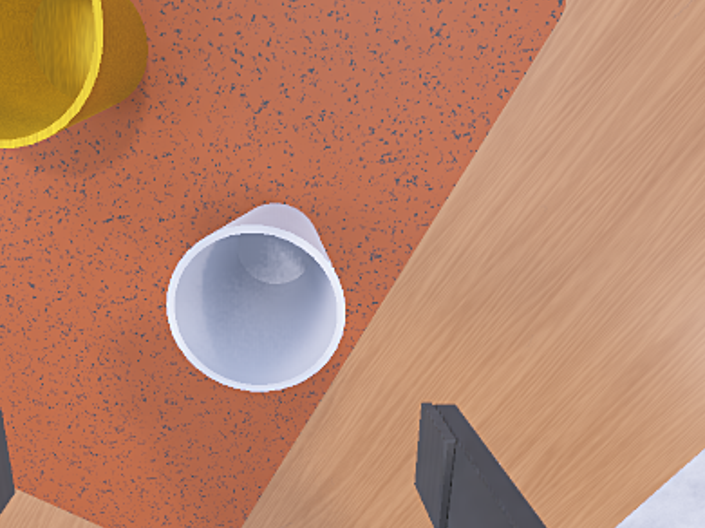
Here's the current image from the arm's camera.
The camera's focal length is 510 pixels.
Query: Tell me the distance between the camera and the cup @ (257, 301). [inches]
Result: ~10.6 inches
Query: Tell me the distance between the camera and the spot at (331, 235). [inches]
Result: ~11.4 inches
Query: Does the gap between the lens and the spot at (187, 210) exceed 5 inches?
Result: Yes
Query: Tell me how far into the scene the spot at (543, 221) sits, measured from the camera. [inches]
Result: ~11.7 inches
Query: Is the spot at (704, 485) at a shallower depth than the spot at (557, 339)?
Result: No
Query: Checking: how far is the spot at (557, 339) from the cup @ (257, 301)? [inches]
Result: ~6.9 inches
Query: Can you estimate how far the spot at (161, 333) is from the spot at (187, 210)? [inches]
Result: ~3.2 inches
